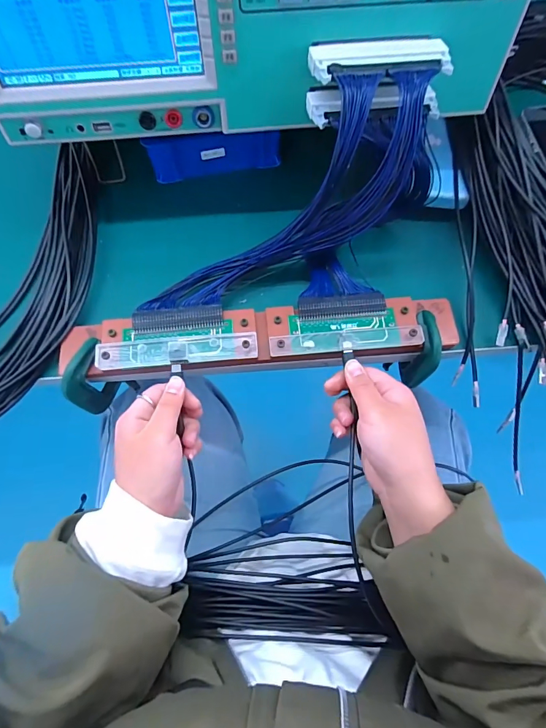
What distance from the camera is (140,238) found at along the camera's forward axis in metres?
0.409

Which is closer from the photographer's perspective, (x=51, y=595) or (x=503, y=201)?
(x=51, y=595)

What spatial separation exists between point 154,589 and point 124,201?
375 millimetres

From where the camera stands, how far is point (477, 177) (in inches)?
15.01

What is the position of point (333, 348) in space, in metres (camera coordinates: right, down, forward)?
(0.054, -0.014, 0.342)

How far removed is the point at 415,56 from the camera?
0.285 metres

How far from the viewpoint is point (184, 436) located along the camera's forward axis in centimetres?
33.5

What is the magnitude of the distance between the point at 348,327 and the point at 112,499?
244 mm

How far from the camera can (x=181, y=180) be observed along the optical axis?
1.387ft

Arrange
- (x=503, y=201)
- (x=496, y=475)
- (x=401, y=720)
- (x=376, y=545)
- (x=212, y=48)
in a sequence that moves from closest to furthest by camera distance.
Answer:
(x=401, y=720) < (x=212, y=48) < (x=376, y=545) < (x=503, y=201) < (x=496, y=475)

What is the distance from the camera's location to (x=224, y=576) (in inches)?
15.43

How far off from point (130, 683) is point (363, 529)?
0.214 meters

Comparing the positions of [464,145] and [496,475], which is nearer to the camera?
[464,145]

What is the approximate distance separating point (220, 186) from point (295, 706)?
1.491ft

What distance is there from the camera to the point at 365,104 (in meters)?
0.274

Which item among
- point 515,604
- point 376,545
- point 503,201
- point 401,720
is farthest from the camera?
point 503,201

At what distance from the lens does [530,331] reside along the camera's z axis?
0.361m

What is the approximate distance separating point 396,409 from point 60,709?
288mm

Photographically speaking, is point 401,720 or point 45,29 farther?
point 45,29

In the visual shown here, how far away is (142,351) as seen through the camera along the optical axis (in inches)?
13.20

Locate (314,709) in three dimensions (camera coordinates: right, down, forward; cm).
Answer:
(2.2, 18.6, 20.7)

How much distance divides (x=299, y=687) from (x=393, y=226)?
1.311 ft

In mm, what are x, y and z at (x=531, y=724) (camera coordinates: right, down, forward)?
(159, 221, 236)
